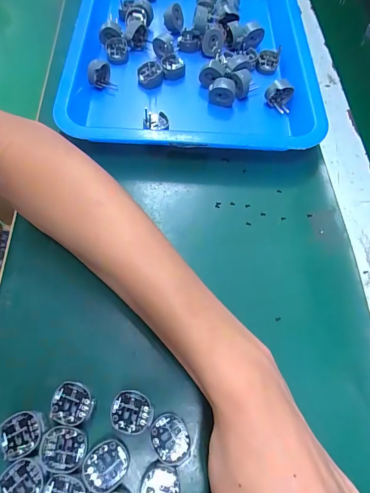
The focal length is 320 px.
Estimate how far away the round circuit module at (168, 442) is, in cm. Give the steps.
Endpoints: (170, 413), (170, 465)
Physical span ≈ 3.4 cm
Span in the image = 465 − 413 = 52 px
Distance from the camera = focal length × physical span ÷ span in the image = 320 × 3.4 ÷ 52 = 20.9 cm
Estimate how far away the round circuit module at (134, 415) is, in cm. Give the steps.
Endpoints: (131, 389), (131, 435)
Physical span ≈ 3.0 cm
Span in the image = 435 − 389 = 46 px
Distance from the camera = focal length × physical span ÷ span in the image = 320 × 3.0 ÷ 46 = 20.9 cm
